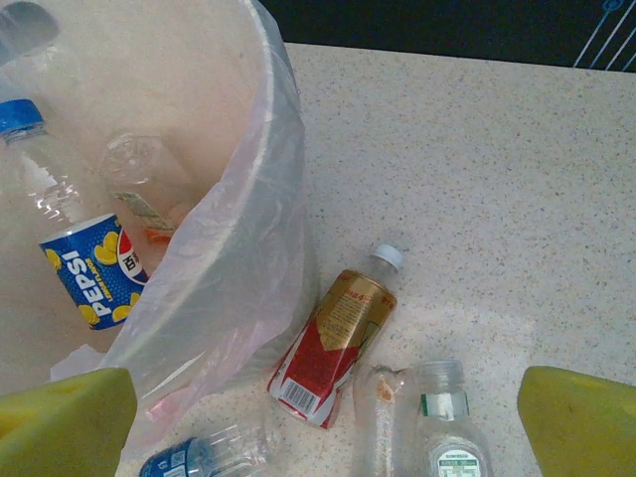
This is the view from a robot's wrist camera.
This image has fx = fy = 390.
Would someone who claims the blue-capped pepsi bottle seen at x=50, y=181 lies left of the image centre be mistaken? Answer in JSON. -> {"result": "no"}
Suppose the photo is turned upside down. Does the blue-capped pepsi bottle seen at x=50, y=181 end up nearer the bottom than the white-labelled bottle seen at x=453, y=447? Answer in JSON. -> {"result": "yes"}
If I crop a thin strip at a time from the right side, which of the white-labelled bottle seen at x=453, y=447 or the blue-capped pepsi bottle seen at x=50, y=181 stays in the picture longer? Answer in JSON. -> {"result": "the blue-capped pepsi bottle"}
